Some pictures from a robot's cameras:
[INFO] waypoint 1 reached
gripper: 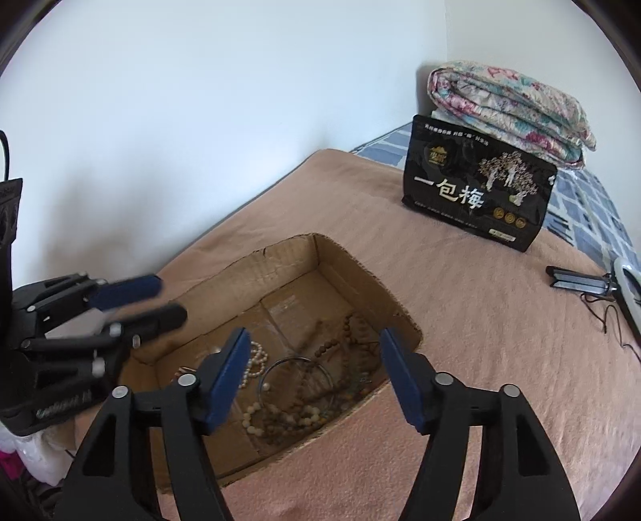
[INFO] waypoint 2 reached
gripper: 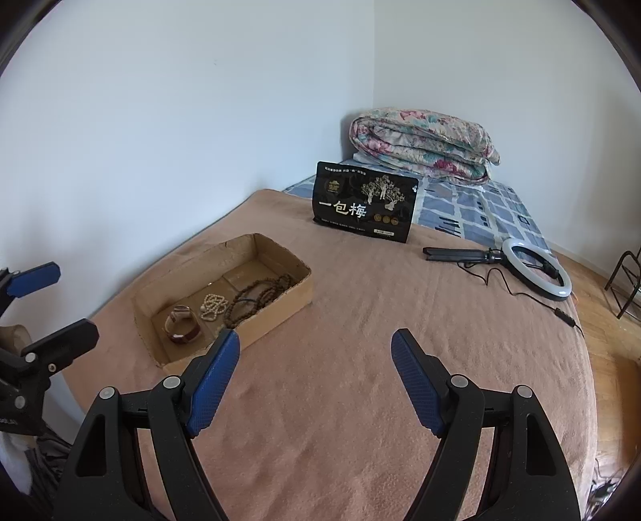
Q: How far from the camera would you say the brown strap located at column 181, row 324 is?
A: 339 millimetres.
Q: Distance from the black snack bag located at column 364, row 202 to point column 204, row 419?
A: 530 millimetres.
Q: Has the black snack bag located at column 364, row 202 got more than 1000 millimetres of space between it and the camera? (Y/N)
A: N.
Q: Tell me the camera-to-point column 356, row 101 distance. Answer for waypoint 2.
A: 1143 millimetres.
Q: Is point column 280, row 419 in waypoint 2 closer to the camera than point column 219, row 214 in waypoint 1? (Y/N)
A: Y.
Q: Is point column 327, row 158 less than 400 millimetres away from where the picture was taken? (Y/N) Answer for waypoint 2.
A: N.
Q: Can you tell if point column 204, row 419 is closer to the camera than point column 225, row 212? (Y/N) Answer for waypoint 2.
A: Y.
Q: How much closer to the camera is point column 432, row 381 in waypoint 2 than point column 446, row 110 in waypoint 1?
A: 652 millimetres.
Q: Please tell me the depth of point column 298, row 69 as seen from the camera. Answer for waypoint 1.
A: 369 millimetres.
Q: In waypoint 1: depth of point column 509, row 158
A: 235 millimetres.
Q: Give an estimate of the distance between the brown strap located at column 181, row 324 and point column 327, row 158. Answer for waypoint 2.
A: 972 millimetres.
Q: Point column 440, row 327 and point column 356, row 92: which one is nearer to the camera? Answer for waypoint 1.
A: Point column 440, row 327.
